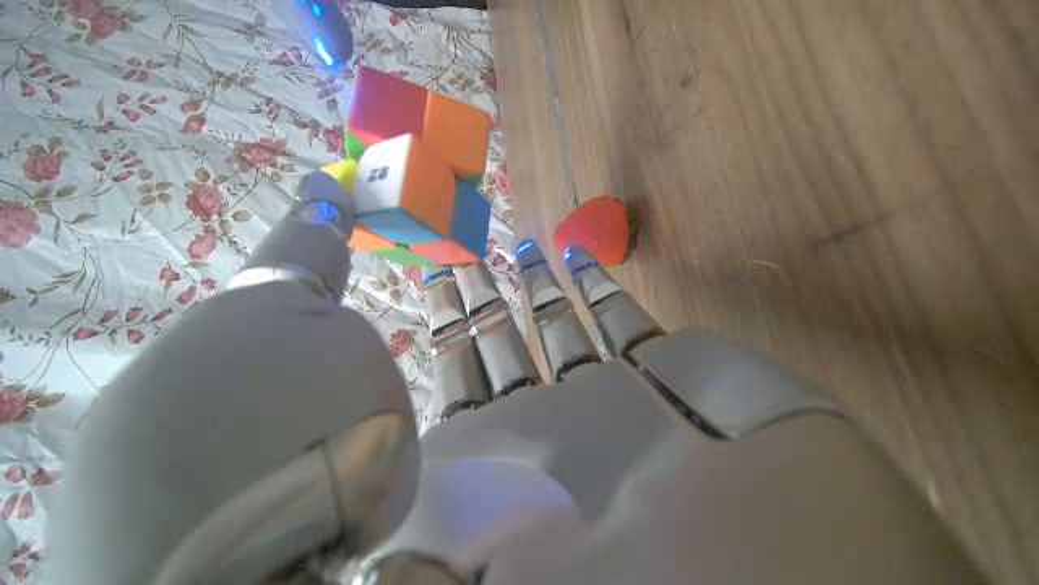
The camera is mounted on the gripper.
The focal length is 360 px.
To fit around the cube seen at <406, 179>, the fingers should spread 3 centimeters.
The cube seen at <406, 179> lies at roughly 11 centimeters from the camera.
